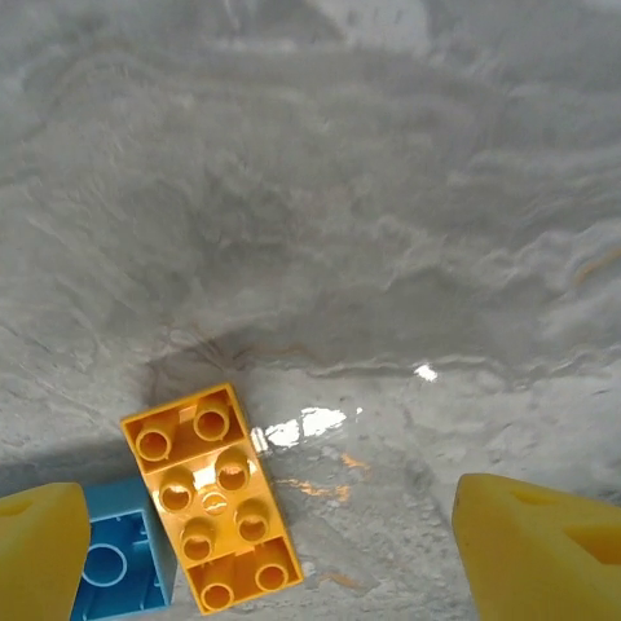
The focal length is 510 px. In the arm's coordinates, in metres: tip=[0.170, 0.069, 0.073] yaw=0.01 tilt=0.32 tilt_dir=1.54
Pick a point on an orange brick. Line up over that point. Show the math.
Orange brick: at (212, 498)
Going straight down, the gripper lands at: (265, 401)
Gap right in the picture ≈ -0.015 m
Gap up in the picture ≈ -0.021 m
Picture right, in the arm's axes = (cos(yaw), sin(yaw)) = (cos(0.01), sin(0.01)) = (1.000, 0.010)
Picture up, in the arm's axes = (-sin(yaw), cos(yaw)) = (-0.010, 1.000)
Move = gap right * picture right + gap up * picture up = -0.015 * (1.000, 0.010) + (-0.021) * (-0.010, 1.000) = (-0.015, -0.021) m
Target = tip + move = (0.170, 0.069) + (-0.015, -0.021) = (0.155, 0.048) m
Distance to move = sqrt((-0.015)^2 + (-0.021)^2) = 0.026 m
Lined up before moving (within 0.02 m)? 0.026 >= 0.02, so no
